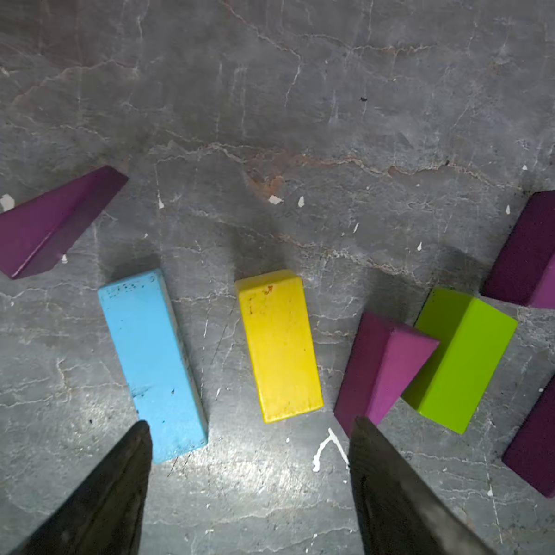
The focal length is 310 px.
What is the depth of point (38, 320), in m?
0.153
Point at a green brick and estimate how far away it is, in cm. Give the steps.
Location: (461, 360)
Edge pixels: (421, 414), (478, 299)
Span in the image = √((478 − 421)² + (414 − 299)²) = 128 px
Real span ≈ 5.9 cm
Depth = focal length × real span ÷ span in the image = 310 × 5.9 ÷ 128 = 14.3 cm
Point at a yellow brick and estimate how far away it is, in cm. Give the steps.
Location: (279, 346)
Edge pixels: (249, 352), (312, 338)
Span in the image = √((312 − 249)² + (352 − 338)²) = 65 px
Real span ≈ 2.9 cm
Depth = focal length × real span ÷ span in the image = 310 × 2.9 ÷ 65 = 13.8 cm
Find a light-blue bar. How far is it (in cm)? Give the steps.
Location: (151, 360)
Edge pixels: (127, 277), (186, 453)
Span in the image = √((186 − 127)² + (453 − 277)²) = 186 px
Real span ≈ 8.6 cm
Depth = focal length × real span ÷ span in the image = 310 × 8.6 ÷ 186 = 14.3 cm
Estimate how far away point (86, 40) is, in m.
0.144
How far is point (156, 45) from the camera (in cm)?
14.8
